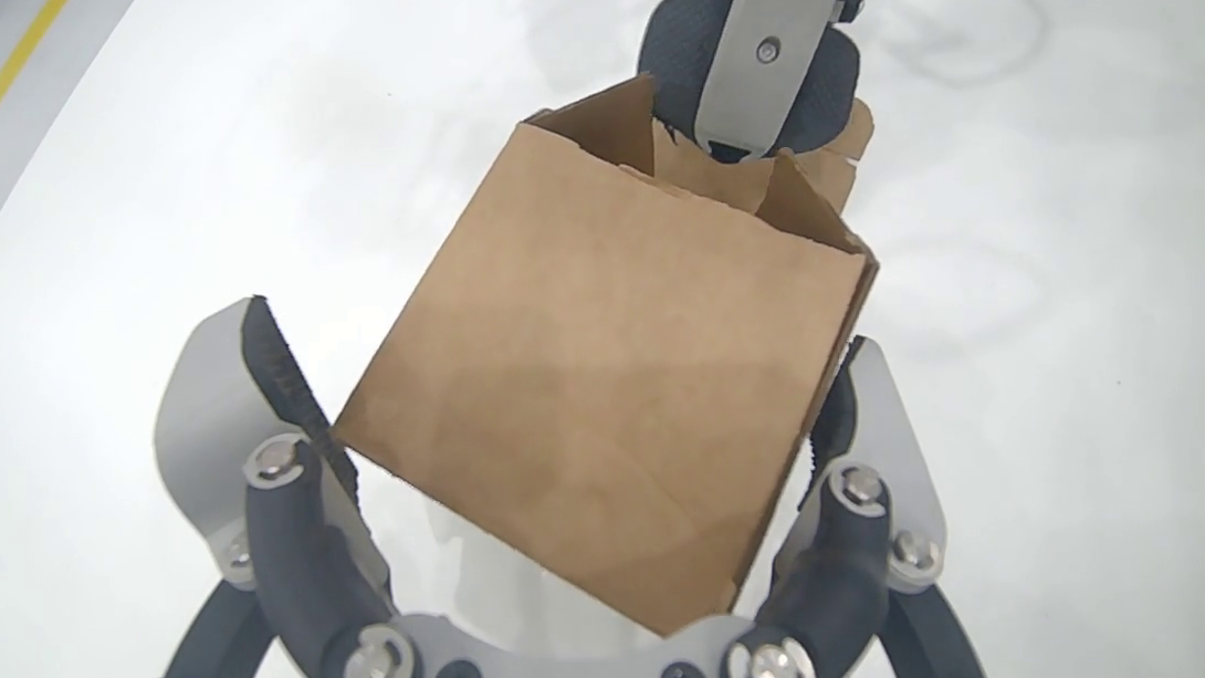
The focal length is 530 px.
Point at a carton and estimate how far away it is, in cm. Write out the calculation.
Location: (606, 368)
Endpoints: (471, 199), (819, 405)
Size in pixels = √((819 - 471)² + (405 - 199)²) = 404 px
Actual size ≈ 8.2 cm
Distance from the camera = focal length · actual size / size in pixels = 530 · 8.2 / 404 = 10.8 cm
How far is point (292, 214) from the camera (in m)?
0.219
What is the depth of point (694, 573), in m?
0.087
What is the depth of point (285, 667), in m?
0.161
